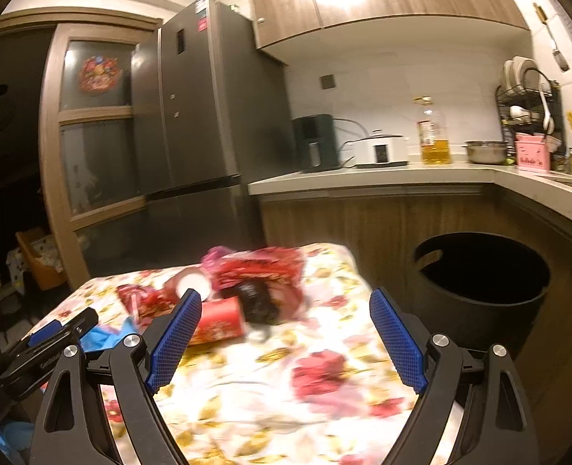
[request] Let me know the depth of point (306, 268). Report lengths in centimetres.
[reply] 51.2
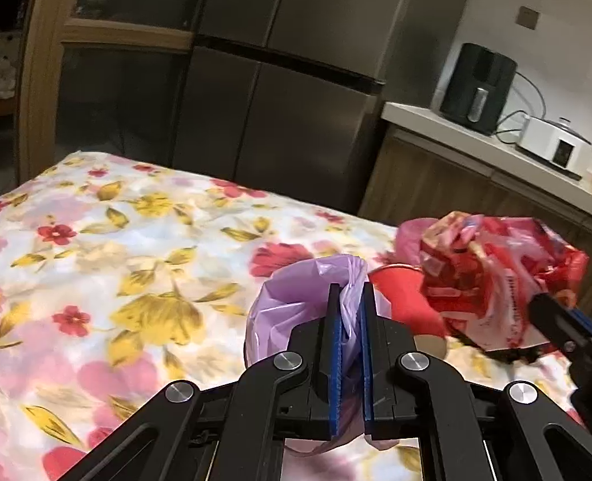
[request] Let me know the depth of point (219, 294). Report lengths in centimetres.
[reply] 29.8
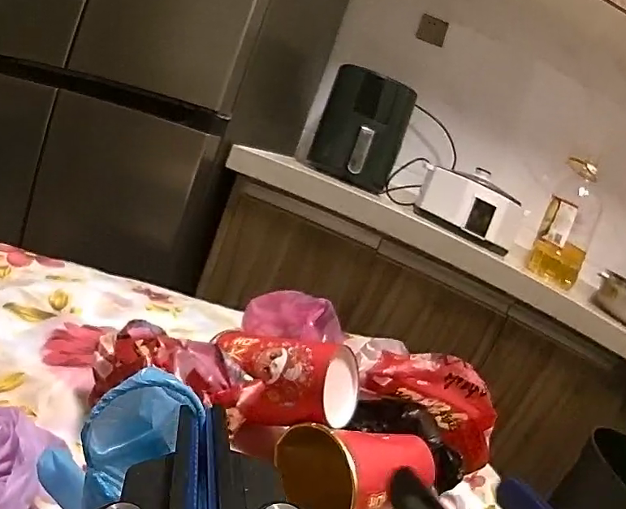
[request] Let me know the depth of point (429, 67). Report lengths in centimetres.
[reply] 141.9
